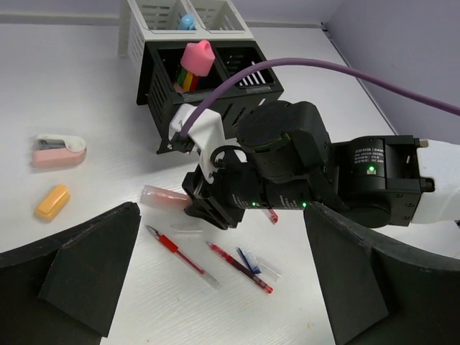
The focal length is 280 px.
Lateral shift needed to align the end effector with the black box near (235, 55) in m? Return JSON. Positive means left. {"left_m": -0.013}
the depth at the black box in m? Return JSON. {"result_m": 0.459}
